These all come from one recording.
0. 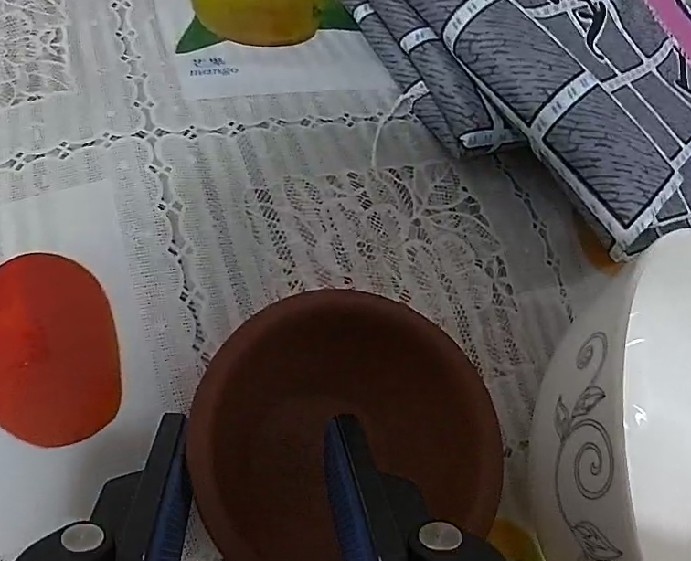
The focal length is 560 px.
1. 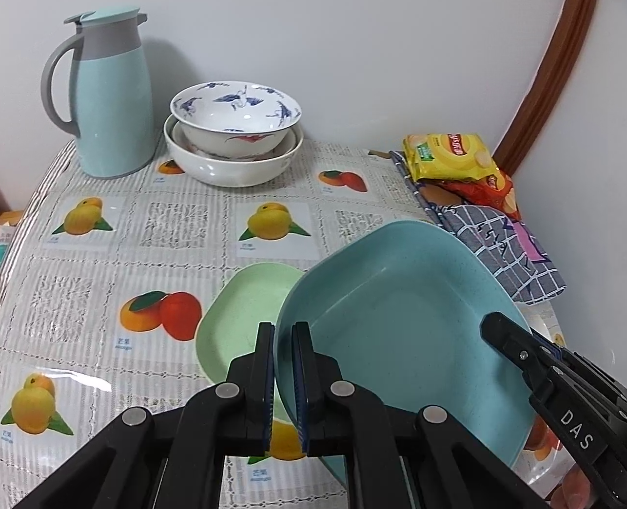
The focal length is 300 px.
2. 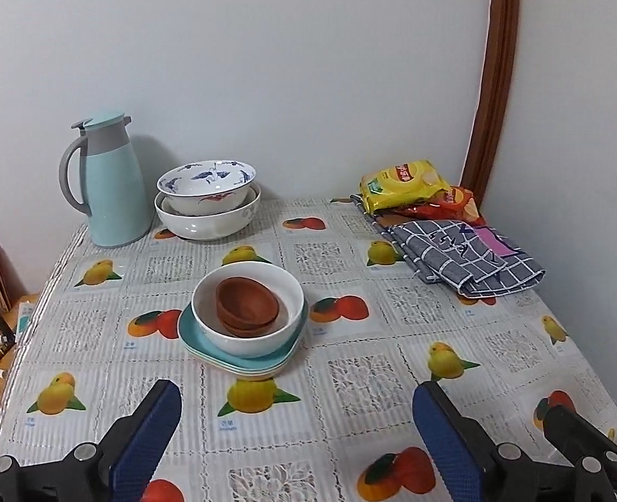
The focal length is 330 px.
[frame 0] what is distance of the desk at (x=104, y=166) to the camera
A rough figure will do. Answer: About 0.15 m.
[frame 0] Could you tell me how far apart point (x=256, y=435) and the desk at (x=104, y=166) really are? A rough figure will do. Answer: About 0.09 m.
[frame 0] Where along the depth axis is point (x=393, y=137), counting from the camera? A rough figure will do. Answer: About 0.19 m.
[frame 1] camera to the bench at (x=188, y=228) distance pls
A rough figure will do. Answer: About 0.34 m.
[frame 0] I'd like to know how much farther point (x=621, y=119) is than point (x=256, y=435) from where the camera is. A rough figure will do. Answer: About 0.03 m.
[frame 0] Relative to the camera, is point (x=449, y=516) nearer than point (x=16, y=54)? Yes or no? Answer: Yes.
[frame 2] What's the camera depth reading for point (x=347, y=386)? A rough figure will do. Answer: About 0.34 m.
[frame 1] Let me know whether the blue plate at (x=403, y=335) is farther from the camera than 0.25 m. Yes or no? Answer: No.
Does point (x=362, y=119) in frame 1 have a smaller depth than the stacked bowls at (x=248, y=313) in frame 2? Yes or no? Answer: No.
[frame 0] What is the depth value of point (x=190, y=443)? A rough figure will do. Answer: About 0.10 m.
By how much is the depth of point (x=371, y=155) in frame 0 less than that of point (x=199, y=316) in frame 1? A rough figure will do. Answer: 0.09 m.
